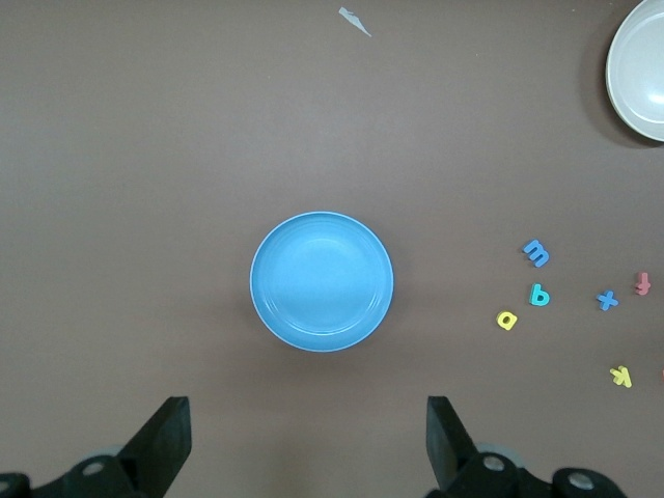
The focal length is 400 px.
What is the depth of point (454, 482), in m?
0.098
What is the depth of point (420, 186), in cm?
56.5
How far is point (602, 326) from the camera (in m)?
0.592
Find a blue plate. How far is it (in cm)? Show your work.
Location: (322, 279)
Edge pixels: (250, 281), (392, 281)
Apparent size = 392 − 250 = 142 px
Real size ≈ 19.7 cm
Depth = focal length × real size / apparent size = 400 × 19.7 / 142 = 55.5 cm
